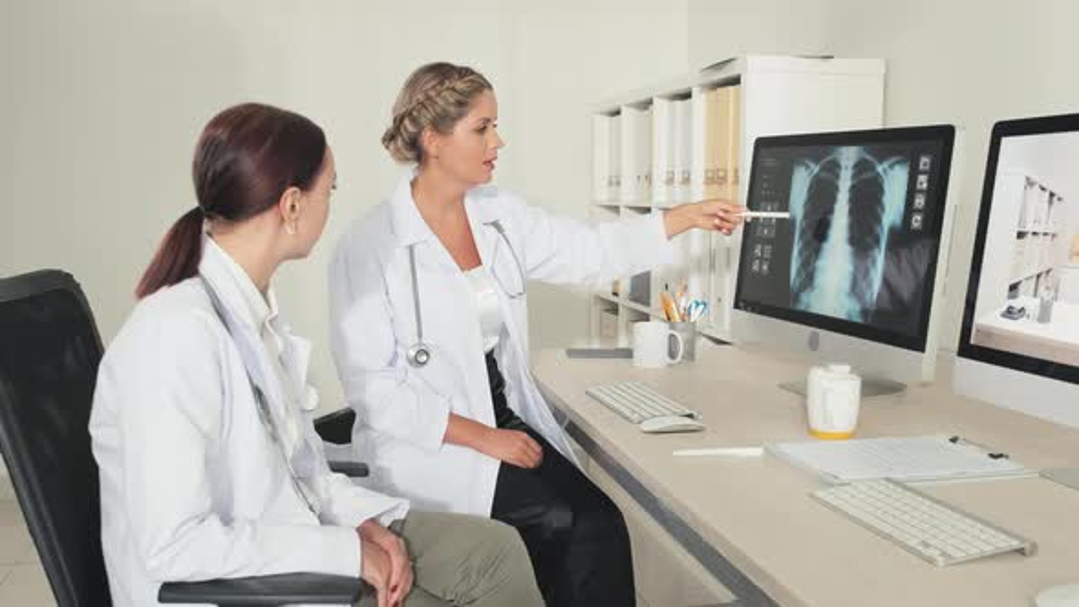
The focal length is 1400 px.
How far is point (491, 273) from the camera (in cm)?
266.9
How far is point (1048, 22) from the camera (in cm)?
252.2
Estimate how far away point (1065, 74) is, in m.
2.490
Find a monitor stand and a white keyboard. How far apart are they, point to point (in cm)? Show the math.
Monitor stand: at (865, 386), depth ≈ 244.4 cm
White keyboard: at (920, 521), depth ≈ 180.5 cm
Difference in the image plane ≈ 15.8 cm
Depth difference = 244.4 - 180.5 = 63.9 cm
Straight-line distance = √(difference in the image plane² + depth difference²) = √(15.8² + 63.9²) = 65.8 cm
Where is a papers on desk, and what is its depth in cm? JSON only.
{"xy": [897, 459], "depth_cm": 202.0}
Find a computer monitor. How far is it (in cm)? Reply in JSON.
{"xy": [849, 249], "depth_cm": 237.6}
